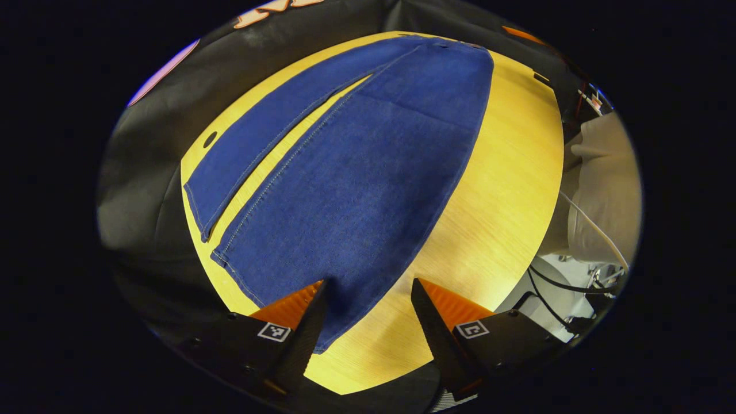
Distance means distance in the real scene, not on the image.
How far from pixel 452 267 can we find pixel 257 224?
216 millimetres

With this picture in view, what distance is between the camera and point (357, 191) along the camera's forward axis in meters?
0.18

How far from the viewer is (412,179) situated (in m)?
0.17

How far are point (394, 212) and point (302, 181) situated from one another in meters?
0.11

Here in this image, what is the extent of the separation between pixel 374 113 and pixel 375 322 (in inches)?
10.65

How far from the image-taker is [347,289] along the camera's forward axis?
15.5cm

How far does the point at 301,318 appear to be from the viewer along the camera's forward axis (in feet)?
0.27

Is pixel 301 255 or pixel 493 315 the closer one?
pixel 493 315

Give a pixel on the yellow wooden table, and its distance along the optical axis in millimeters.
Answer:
[506,189], 154 millimeters

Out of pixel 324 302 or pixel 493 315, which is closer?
pixel 493 315

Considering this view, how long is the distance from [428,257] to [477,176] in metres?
0.11

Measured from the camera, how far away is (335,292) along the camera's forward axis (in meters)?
0.16

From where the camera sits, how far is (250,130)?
0.24m

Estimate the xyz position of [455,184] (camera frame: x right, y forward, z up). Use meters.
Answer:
(0.086, 0.165, 0.029)

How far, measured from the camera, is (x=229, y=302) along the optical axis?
0.565ft

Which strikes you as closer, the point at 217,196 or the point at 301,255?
the point at 301,255

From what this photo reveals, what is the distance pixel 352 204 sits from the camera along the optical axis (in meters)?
0.18

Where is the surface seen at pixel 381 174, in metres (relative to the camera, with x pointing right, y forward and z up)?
(0.014, 0.181, 0.041)
